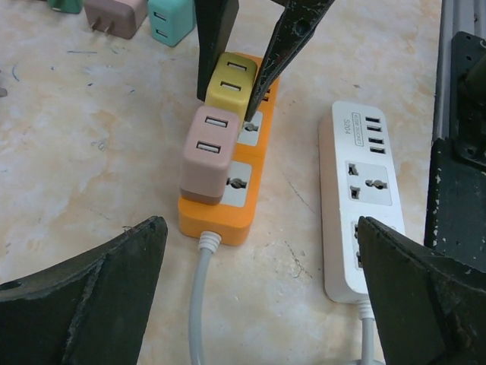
<question>If the gripper moved a little to the right in this view, would it get closer to the white plastic power strip near x=358, y=186?</question>
<answer>Yes.</answer>
<question>Suppose you tipped the photo onto its side so its top edge faced right. Which of the pinkish-brown USB plug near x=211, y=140 or the orange socket strip near x=225, y=220 would sit nearer the right edge?</question>
<answer>The pinkish-brown USB plug.</answer>
<question>To make space for a caption beside the orange socket strip near x=225, y=220, away from the white plastic power strip near x=358, y=186, should the image be padded on the right or left edge?</question>
<answer>Left.</answer>
